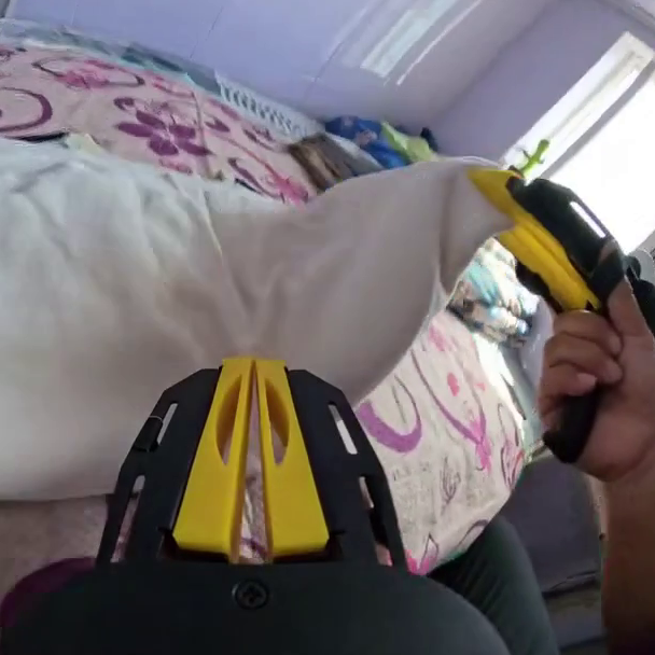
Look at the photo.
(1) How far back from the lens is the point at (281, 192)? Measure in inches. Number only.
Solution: 19.7
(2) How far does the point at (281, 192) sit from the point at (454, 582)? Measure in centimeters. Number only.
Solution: 65.6
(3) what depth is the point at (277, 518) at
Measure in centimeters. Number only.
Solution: 6.1
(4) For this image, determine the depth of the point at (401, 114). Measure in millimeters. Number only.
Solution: 1463
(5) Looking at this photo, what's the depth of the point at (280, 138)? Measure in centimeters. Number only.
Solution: 76.1
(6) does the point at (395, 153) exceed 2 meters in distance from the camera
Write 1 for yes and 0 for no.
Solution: 0
